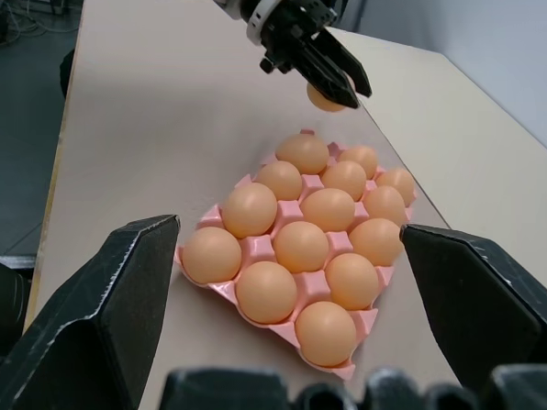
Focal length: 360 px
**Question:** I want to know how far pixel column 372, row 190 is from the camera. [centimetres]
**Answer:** I'd estimate 32.9 cm.

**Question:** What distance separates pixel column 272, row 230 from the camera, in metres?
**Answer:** Pixel column 272, row 230 sits about 0.273 m away.

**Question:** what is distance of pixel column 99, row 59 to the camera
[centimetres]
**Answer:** Roughly 41.6 cm from the viewpoint.

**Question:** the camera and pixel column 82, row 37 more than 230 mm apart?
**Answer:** yes

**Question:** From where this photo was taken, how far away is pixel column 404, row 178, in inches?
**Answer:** I'd estimate 14.0 in.

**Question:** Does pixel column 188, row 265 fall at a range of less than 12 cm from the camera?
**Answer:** no

